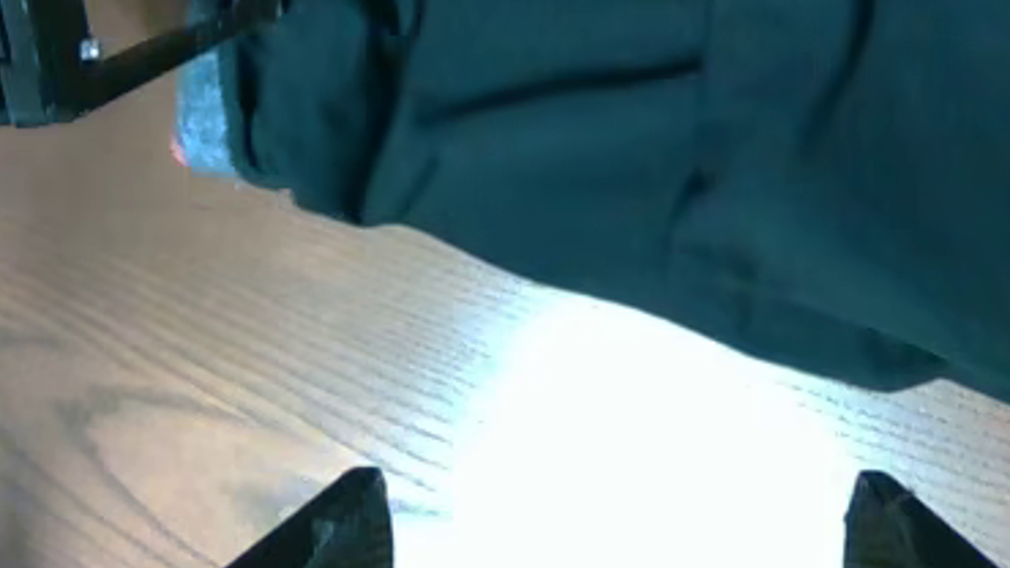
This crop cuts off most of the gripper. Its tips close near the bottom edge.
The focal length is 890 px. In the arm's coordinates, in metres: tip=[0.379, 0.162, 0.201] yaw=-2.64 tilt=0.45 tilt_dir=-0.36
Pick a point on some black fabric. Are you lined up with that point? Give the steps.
Black fabric: pixel (752, 34)
Spot straight below the gripper: (810, 278)
Error right in the picture: about -0.020 m
Error up in the picture: about 0.076 m
Picture right, in the arm's axes = (cos(yaw), sin(yaw)) = (cos(-2.64), sin(-2.64)) = (-0.877, -0.481)
Picture up, in the arm's axes = (-sin(yaw), cos(yaw)) = (0.481, -0.877)
Move = error right * picture right + error up * picture up = -0.020 * (-0.877, -0.481) + 0.076 * (0.481, -0.877) = (0.054, -0.057) m
Goal = tip + move = (0.379, 0.162) + (0.054, -0.057) = (0.433, 0.105) m
Distance to move = sqrt(0.054^2 + (-0.057)^2) = 0.079 m
Lined up (within 0.02 m)? 0.079 >= 0.02, so no
